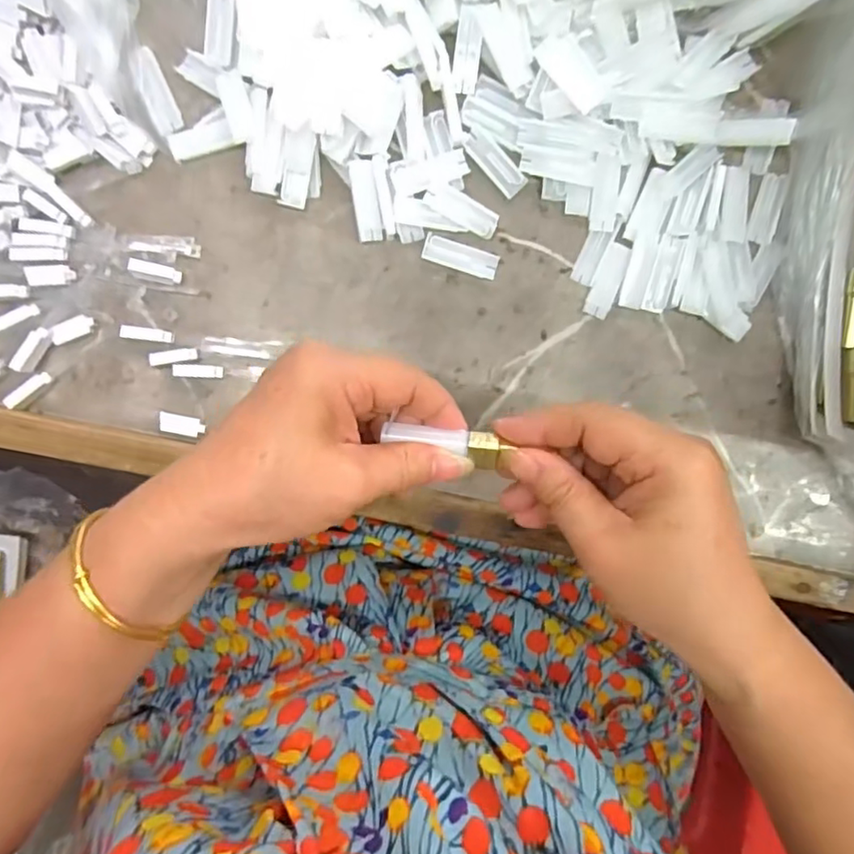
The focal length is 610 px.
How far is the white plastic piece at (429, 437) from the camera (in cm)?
26.0
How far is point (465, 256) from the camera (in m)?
0.337
